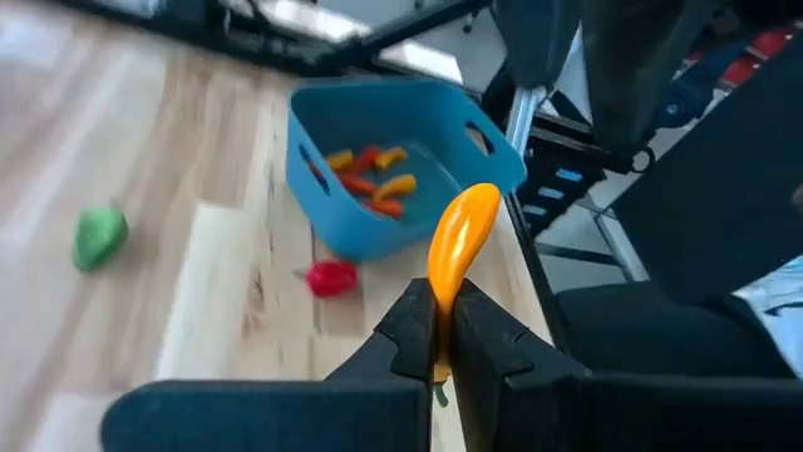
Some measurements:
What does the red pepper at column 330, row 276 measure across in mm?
Just about 26 mm.
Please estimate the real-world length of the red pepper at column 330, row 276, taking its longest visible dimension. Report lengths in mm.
Roughly 38 mm at its longest.
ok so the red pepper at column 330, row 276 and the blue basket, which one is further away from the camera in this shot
The blue basket is further away.
